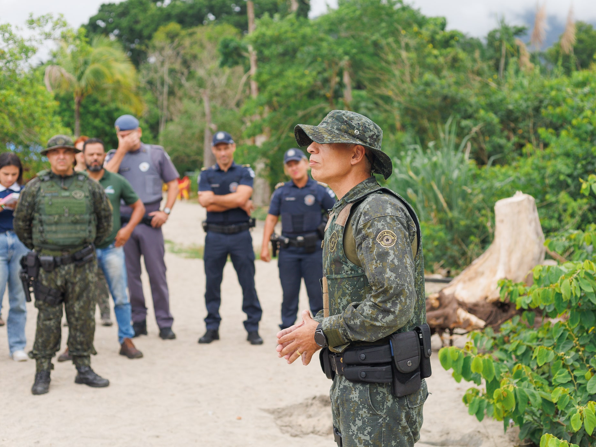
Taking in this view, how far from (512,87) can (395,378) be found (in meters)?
11.6

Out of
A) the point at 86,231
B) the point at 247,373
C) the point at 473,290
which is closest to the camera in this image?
the point at 86,231

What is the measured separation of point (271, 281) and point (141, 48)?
35.7 meters

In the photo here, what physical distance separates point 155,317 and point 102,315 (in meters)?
0.91

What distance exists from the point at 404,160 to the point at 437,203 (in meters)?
1.16

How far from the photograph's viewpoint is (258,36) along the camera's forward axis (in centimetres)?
1616

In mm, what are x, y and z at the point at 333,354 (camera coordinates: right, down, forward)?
(134, 494, 2140)

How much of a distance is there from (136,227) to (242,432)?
2875 mm

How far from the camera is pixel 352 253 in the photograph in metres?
2.06

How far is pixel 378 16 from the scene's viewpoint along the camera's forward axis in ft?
53.8

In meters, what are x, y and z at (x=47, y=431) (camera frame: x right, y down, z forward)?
(-1.67, 1.38, 3.82)

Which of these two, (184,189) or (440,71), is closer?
(440,71)

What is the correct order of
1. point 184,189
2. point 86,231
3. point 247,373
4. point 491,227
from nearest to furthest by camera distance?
point 86,231
point 247,373
point 491,227
point 184,189

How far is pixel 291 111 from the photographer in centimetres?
1584

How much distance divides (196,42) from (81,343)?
35.6m

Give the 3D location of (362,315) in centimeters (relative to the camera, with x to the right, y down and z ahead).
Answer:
(22, 32, 195)

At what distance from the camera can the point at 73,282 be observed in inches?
174

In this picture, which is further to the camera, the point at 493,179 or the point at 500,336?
the point at 493,179

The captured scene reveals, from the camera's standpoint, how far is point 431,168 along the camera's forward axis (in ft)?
29.8

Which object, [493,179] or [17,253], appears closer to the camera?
[17,253]

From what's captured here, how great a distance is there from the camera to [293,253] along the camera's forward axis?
5999mm

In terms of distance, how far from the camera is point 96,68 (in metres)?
20.1

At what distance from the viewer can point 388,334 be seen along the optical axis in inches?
77.5
